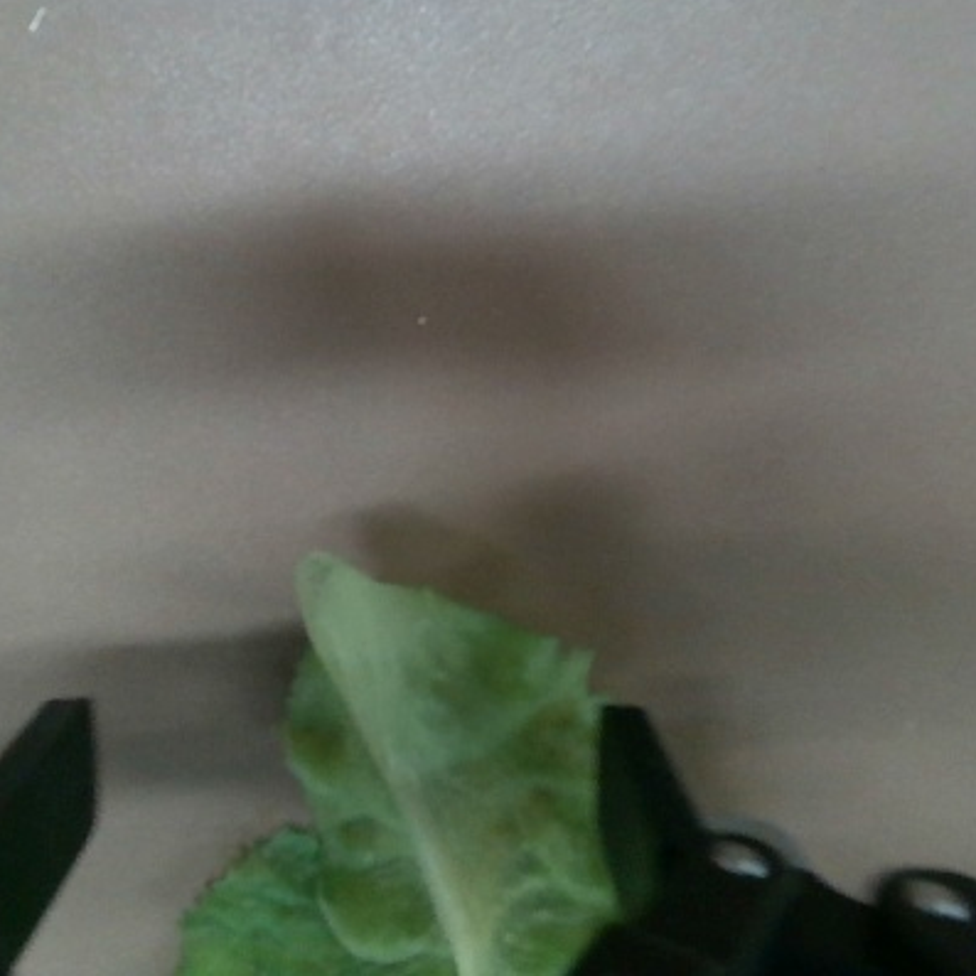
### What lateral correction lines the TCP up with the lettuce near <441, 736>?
Just about 1.4 centimeters to the right.

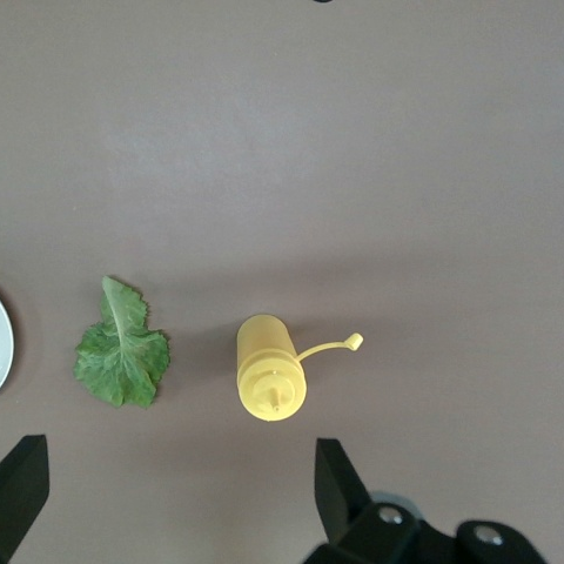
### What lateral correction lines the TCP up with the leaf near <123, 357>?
Just about 10.1 centimeters to the left.

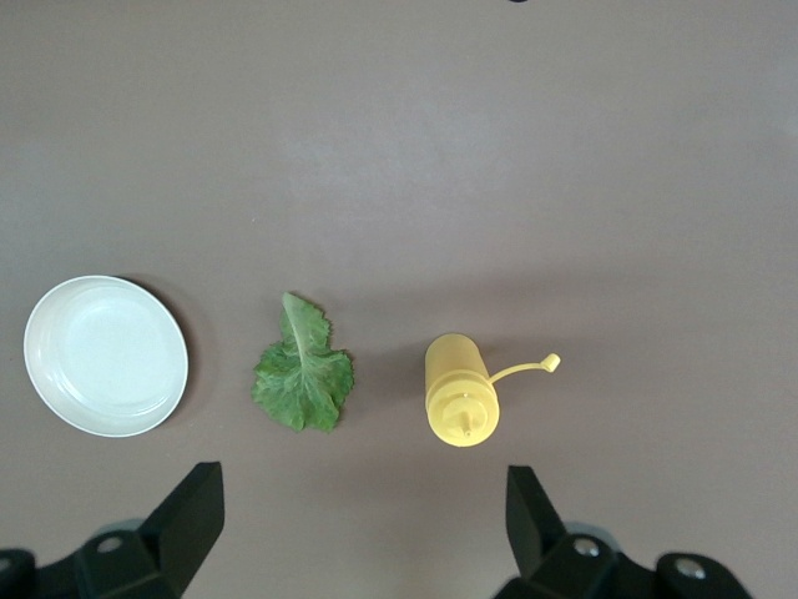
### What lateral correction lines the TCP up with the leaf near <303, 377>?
Just about 10.1 centimeters to the left.

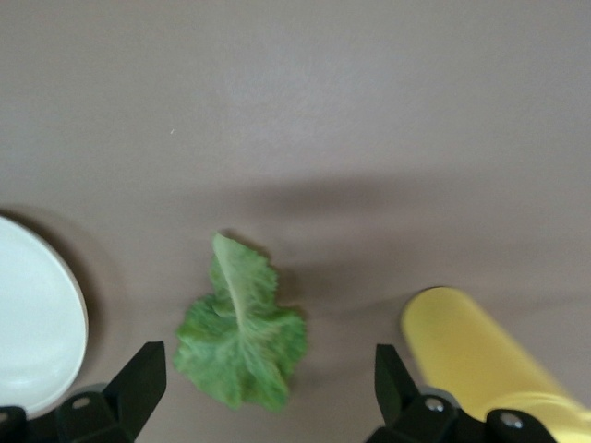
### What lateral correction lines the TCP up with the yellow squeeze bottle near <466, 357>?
Just about 11.5 centimeters to the right.

